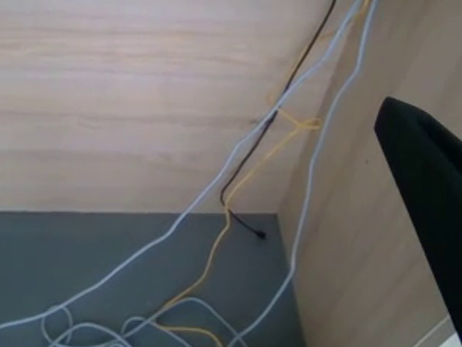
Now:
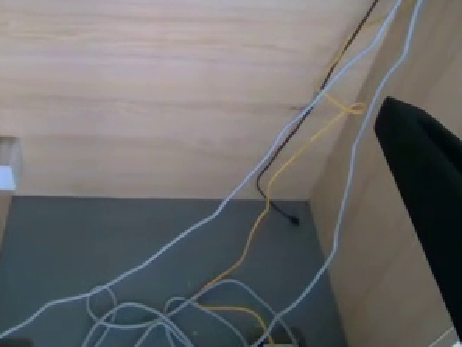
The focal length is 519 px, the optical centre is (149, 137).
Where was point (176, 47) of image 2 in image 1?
[126, 61]
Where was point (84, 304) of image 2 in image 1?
[39, 325]
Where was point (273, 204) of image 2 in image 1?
[237, 218]
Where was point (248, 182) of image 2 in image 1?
[208, 196]
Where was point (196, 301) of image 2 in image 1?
[155, 321]
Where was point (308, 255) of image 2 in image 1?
[272, 271]
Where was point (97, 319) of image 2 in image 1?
[51, 341]
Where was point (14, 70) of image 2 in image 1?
out of view
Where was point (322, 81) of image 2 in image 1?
[279, 94]
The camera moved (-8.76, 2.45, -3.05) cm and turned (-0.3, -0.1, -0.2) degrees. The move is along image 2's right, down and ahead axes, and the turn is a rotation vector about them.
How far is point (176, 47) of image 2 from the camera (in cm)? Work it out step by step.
Same point in image 1: (126, 61)
Lens distortion: small
Corrected for the turn = (126, 61) rotated by (0.3, 0.1, 0.2) degrees = (127, 58)
Shift in x = 127 - 176 = -49 px
Pixels from centre = 127 - 149 = -22 px
Depth = (focal length * move right - pixels from centre * move ahead) / shift = (519 * (-8.76) - (-22) * (-3.05)) / (-49) = (-4546.44 - 67.1) / (-49) = -4613.54 / (-49) = 94.2 cm
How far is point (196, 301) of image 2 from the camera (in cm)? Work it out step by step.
Same point in image 1: (155, 321)
Lens distortion: small
Corrected for the turn = (155, 321) rotated by (0.3, 0.1, 0.2) degrees = (155, 318)
Shift in x = 155 - 196 = -41 px
Pixels from centre = 155 - 149 = 6 px
Depth = (focal length * move right - pixels from centre * move ahead) / shift = (519 * (-8.76) - 6 * (-3.05)) / (-41) = (-4546.44 - (-18.3)) / (-41) = -4528.14 / (-41) = 110.4 cm
